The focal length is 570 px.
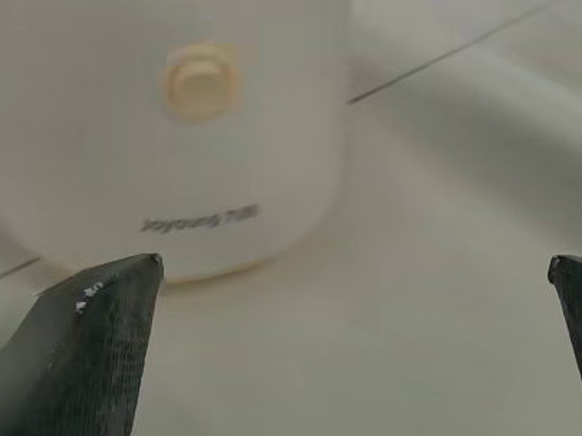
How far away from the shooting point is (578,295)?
0.09 metres

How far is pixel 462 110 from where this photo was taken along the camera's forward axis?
31.9 centimetres

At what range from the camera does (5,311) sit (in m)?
0.19

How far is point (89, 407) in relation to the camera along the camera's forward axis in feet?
0.23

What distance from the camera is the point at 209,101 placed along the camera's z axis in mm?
154

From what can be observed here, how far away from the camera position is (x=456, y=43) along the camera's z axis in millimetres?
383

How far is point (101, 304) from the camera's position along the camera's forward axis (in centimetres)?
7.5

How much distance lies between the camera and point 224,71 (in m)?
0.15

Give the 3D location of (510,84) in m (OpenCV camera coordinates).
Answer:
(0.138, -0.084, 0.352)

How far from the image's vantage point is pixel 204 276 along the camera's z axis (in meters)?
0.20
